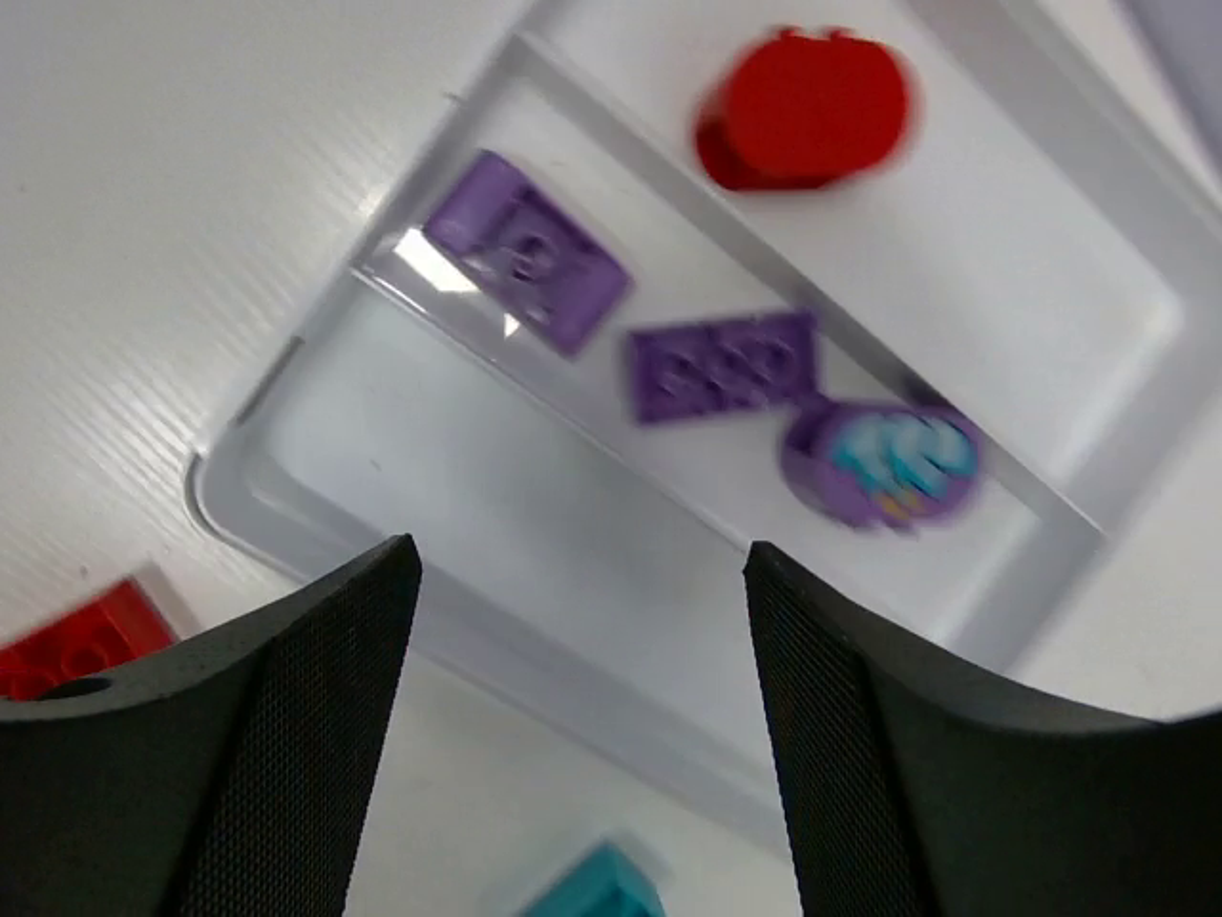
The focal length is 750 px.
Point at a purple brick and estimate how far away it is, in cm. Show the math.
Location: (516, 243)
Opposite edges: (454, 187), (600, 319)
Span in pixels = √((600 − 454)² + (319 − 187)²) = 197 px
True span ≈ 5.8 cm
Distance = focal length × true span ÷ span in pixels = 750 × 5.8 ÷ 197 = 22.1 cm
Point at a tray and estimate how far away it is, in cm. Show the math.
Location: (1028, 272)
Opposite edges: (438, 130), (1062, 599)
Span in pixels = √((1062 − 438)² + (599 − 130)²) = 781 px
True span ≈ 26.7 cm
Distance = focal length × true span ÷ span in pixels = 750 × 26.7 ÷ 781 = 25.6 cm
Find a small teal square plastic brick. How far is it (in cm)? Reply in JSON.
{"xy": [604, 887], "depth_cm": 27.2}
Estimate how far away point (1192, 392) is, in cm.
27.2
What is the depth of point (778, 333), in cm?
24.3
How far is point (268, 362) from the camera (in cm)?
23.5
